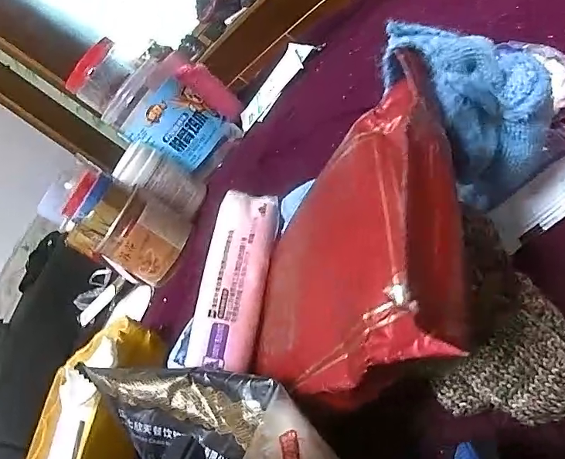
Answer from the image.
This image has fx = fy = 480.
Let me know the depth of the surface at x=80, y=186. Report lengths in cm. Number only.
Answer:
44.7
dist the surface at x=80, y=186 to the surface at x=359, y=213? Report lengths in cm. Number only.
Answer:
40.1
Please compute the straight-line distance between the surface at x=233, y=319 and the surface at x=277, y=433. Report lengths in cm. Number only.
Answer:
5.7
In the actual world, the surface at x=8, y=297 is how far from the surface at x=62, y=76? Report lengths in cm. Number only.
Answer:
79.9
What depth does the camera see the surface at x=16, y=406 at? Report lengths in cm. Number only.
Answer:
119.1
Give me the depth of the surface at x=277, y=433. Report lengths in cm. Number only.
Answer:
11.4
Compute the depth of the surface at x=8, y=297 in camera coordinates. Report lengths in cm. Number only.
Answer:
151.0
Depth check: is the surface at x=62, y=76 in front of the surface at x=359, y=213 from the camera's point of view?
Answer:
No.
